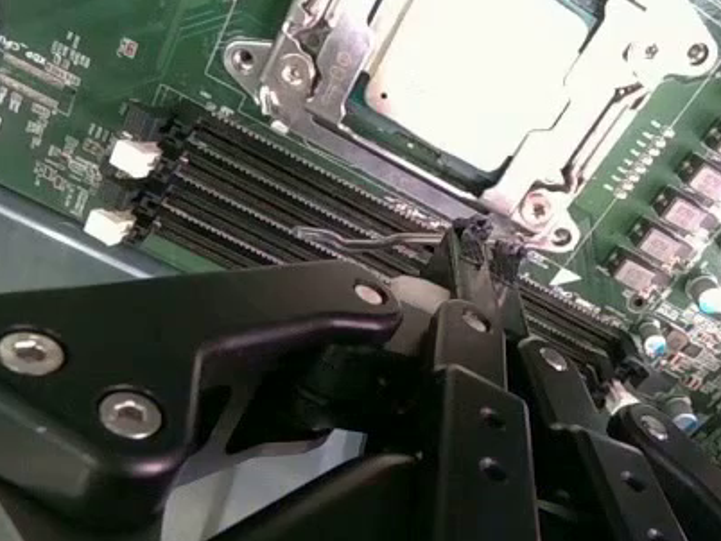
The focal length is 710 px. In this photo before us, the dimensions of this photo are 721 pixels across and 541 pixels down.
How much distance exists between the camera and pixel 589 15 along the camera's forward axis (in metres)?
0.160

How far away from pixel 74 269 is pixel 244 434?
104mm

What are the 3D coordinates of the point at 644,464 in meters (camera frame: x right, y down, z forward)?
(0.041, 0.028, 0.098)

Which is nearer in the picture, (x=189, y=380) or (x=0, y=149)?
(x=189, y=380)

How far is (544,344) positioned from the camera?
0.131 meters

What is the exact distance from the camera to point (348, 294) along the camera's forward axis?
0.112 metres

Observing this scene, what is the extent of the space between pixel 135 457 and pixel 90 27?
0.138 meters

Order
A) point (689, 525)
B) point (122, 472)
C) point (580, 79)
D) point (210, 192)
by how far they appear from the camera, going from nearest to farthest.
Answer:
point (122, 472) < point (689, 525) < point (580, 79) < point (210, 192)

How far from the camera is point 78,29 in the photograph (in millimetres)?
177

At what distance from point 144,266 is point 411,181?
78 millimetres

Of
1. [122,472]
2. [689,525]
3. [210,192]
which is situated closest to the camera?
[122,472]

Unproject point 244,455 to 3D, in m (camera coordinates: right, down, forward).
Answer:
(-0.017, 0.028, 0.108)

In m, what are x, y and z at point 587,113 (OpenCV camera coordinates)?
(0.055, -0.038, 0.170)

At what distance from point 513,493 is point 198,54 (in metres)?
0.137

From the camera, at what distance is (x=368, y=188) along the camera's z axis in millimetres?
190

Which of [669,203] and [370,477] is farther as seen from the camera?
[669,203]

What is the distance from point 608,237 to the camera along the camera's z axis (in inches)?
7.52

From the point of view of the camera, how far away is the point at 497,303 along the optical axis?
13.6 centimetres

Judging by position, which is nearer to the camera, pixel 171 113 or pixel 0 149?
pixel 171 113

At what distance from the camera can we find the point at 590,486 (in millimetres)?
90

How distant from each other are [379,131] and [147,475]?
0.127 meters

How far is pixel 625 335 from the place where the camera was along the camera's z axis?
20.2cm

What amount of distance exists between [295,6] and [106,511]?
12.7cm
